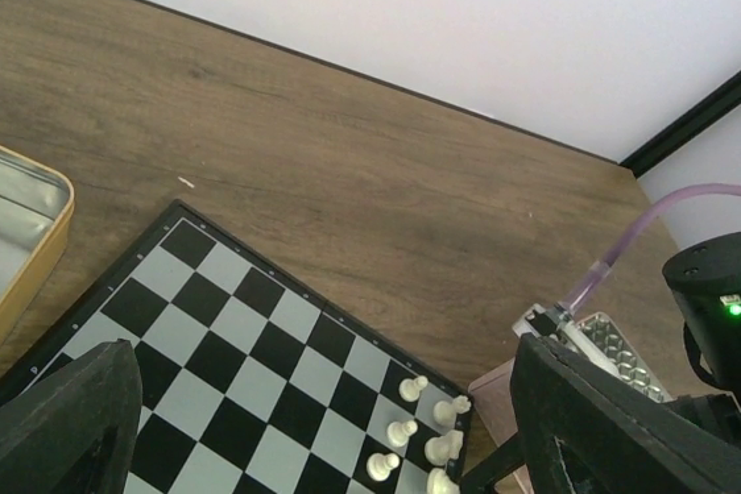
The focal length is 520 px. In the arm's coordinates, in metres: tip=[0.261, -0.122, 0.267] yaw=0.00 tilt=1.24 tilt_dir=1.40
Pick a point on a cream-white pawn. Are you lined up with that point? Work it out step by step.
Cream-white pawn: at (443, 448)
Spot straight below the gripper: below the picture
Offset right in the picture ≈ 0.195 m
Offset up in the picture ≈ 0.071 m
Picture right, in the arm's axes = (cos(yaw), sin(yaw)) = (cos(0.00), sin(0.00)) = (1.000, 0.000)
Picture up, in the arm's axes = (-sin(yaw), cos(yaw)) = (0.000, 1.000)
Move = offset right × picture right + offset up × picture up = 0.195 × (1.000, 0.000) + 0.071 × (0.000, 1.000) = (0.195, 0.071) m
New position = tip + move = (0.261, -0.122) + (0.195, 0.071) = (0.456, -0.051) m
Length of the move = √(0.195² + 0.071²) = 0.208 m
Lined up (within 0.02 m)? 0.208 ≥ 0.02, so no
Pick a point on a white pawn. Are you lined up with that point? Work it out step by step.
White pawn: at (381, 464)
Spot straight below the gripper: below the picture
Offset right in the picture ≈ 0.147 m
Offset up in the picture ≈ 0.056 m
Picture right, in the arm's axes = (cos(yaw), sin(yaw)) = (cos(0.00), sin(0.00)) = (1.000, 0.000)
Picture up, in the arm's axes = (-sin(yaw), cos(yaw)) = (0.000, 1.000)
Move = offset right × picture right + offset up × picture up = 0.147 × (1.000, 0.000) + 0.056 × (0.000, 1.000) = (0.147, 0.056) m
New position = tip + move = (0.261, -0.122) + (0.147, 0.056) = (0.408, -0.066) m
Length of the move = √(0.147² + 0.056²) = 0.157 m
Lined up (within 0.02 m)? 0.157 ≥ 0.02, so no
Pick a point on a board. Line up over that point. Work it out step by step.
Board: at (270, 389)
Spot straight below the gripper: below the picture
Offset right in the picture ≈ 0.074 m
Offset up in the picture ≈ 0.096 m
Picture right, in the arm's axes = (cos(yaw), sin(yaw)) = (cos(0.00), sin(0.00)) = (1.000, 0.000)
Picture up, in the arm's axes = (-sin(yaw), cos(yaw)) = (0.000, 1.000)
Move = offset right × picture right + offset up × picture up = 0.074 × (1.000, 0.000) + 0.096 × (0.000, 1.000) = (0.074, 0.096) m
New position = tip + move = (0.261, -0.122) + (0.074, 0.096) = (0.335, -0.026) m
Length of the move = √(0.074² + 0.096²) = 0.121 m
Lined up to begin with (within 0.02 m)? 0.121 ≥ 0.02, so no
